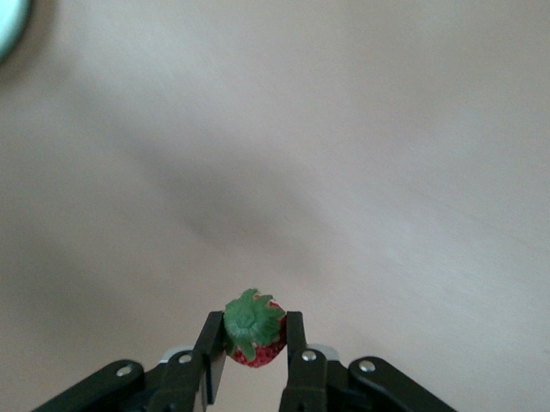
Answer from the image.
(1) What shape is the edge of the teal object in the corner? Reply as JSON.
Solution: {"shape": "curved"}
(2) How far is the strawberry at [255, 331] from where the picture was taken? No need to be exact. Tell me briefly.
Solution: From the viewpoint of this photo, the strawberry at [255, 331] is 5 inches away.
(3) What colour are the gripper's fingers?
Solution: The gripper's fingers are black.
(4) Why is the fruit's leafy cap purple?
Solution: It isn't purple; it's green.
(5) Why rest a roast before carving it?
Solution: Resting lets the meat hold on to more of its juices when it is cut.
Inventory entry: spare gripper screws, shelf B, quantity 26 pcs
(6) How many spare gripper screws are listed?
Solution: The entry lists 26 pcs of spare gripper screws.
